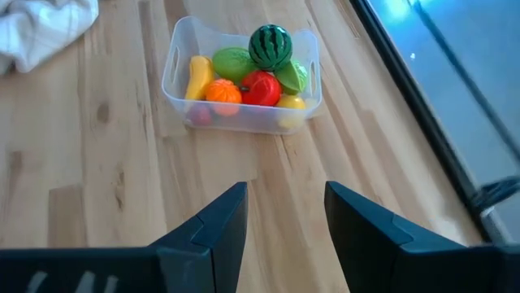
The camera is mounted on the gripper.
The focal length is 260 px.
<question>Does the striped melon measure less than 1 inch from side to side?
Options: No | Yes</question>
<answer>No</answer>
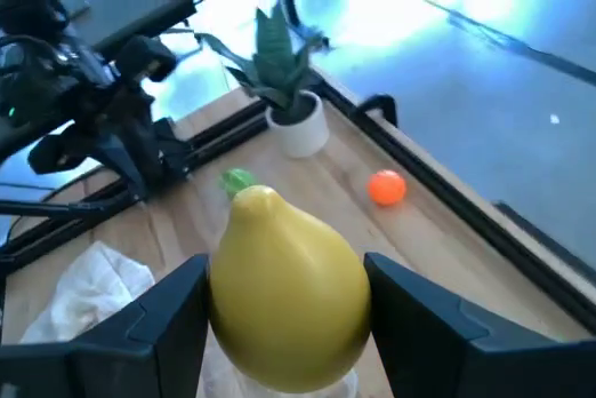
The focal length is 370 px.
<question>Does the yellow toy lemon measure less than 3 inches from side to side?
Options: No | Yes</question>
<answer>Yes</answer>
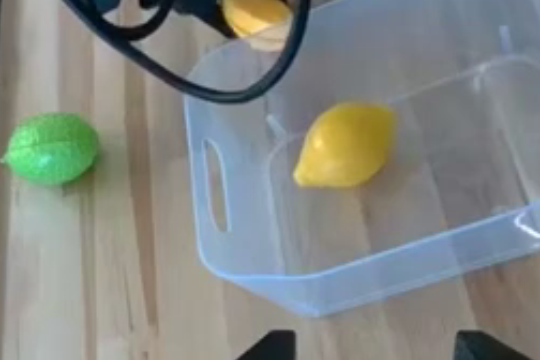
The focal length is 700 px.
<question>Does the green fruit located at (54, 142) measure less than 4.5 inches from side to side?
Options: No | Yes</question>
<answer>Yes</answer>
